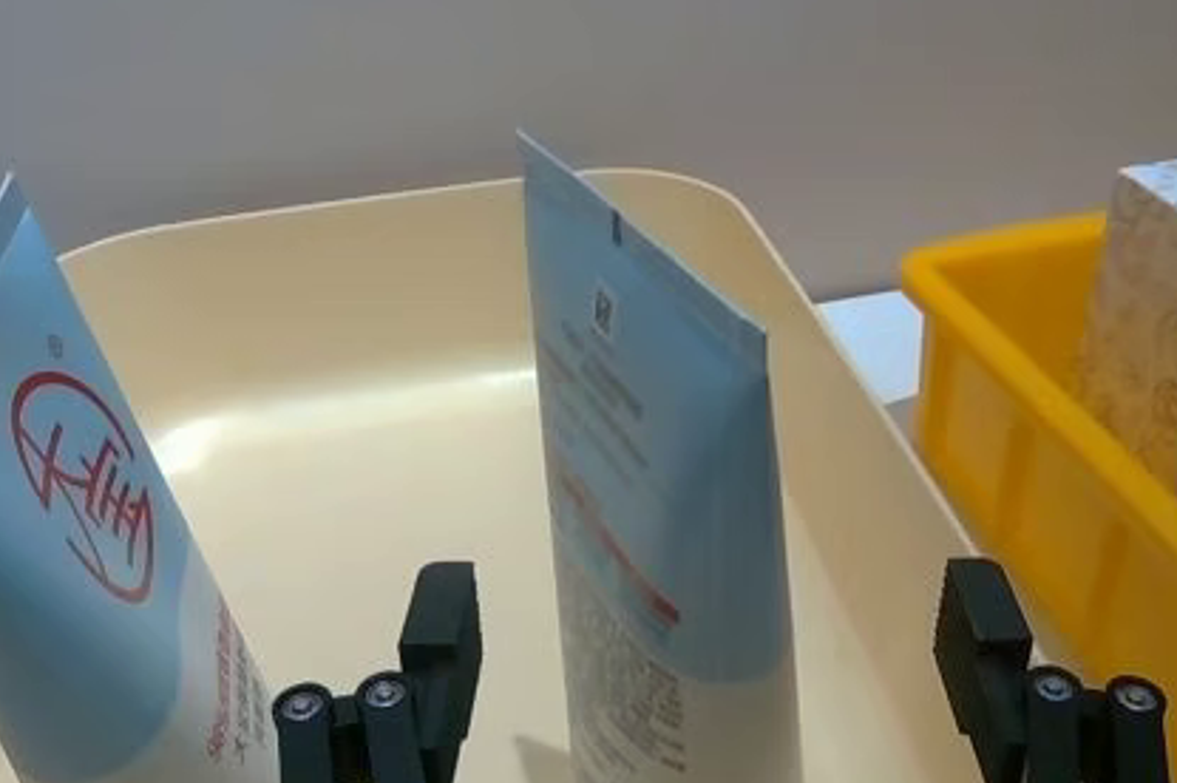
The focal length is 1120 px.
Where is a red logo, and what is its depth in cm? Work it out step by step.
Location: (72, 446)
Opposite edges: (37, 376), (146, 594)
Span in pixels = sqrt((146 - 37)^2 + (594 - 376)^2) = 244 px
Physical span: about 3.7 cm
Distance from the camera = focal length * physical span / span in pixels = 1120 * 3.7 / 244 = 17.0 cm
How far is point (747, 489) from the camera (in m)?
0.15
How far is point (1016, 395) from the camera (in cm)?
30.6
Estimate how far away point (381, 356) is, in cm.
42.6
